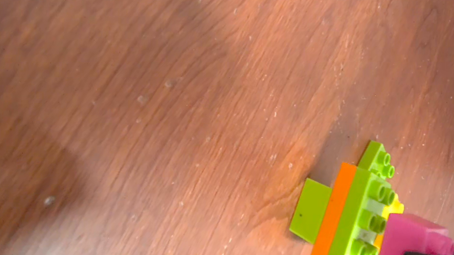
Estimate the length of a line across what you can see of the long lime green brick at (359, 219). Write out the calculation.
Real size ≈ 2.6 cm
Edges: (341, 213), (384, 227)
Apparent size = √((384 - 341)² + (227 - 213)²) = 45 px
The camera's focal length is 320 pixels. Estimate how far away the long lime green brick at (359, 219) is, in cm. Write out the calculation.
Distance = focal length · real size / apparent size = 320 · 2.6 / 45 = 18.5 cm
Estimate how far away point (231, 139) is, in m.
0.153
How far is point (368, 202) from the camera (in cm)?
18.1
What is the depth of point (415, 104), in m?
0.301
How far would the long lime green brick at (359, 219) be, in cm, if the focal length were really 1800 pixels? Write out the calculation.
Distance = focal length · real size / apparent size = 1800 · 2.6 / 45 = 104.0 cm
